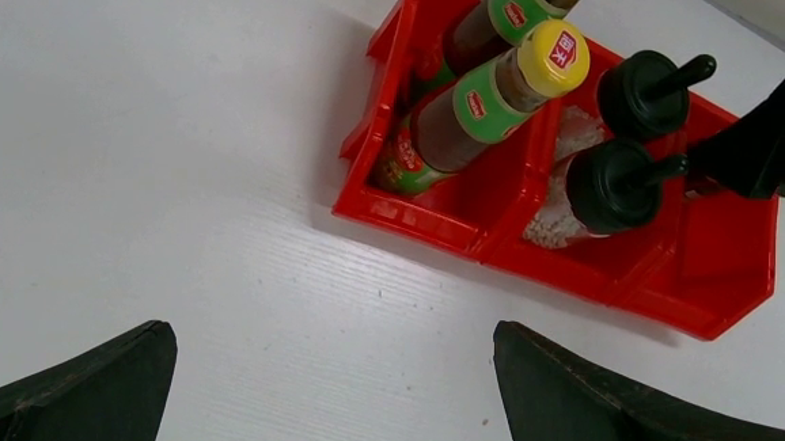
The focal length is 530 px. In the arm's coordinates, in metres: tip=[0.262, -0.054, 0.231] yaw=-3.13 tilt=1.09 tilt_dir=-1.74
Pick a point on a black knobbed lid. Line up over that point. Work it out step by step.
Black knobbed lid: at (644, 90)
Going straight down, the gripper lands at: (237, 351)
Error right in the picture ≈ 0.257 m
Error up in the picture ≈ 0.175 m
Picture right, in the arm's axes = (cos(yaw), sin(yaw)) = (cos(-3.13), sin(-3.13)) = (-1.000, -0.012)
Picture up, in the arm's axes = (-sin(yaw), cos(yaw)) = (0.012, -1.000)
Move = error right × picture right + error up × picture up = 0.257 × (-1.000, -0.012) + 0.175 × (0.012, -1.000) = (-0.255, -0.178) m
Goal = tip + move = (0.262, -0.054) + (-0.255, -0.178) = (0.007, -0.232) m
Length of the move = √((-0.255)² + (-0.178)²) = 0.311 m
Lined up to begin with (within 0.02 m)? 0.311 ≥ 0.02, so no
